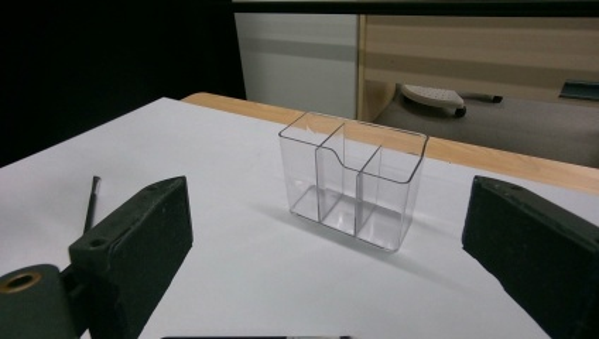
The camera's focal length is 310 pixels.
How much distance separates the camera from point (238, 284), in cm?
~28.0 cm.

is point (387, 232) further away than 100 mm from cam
Yes.

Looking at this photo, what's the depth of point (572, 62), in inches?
~42.6 in.

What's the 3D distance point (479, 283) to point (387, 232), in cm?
~8.6 cm.

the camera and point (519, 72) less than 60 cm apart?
No.

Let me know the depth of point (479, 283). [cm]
~26.2 cm.

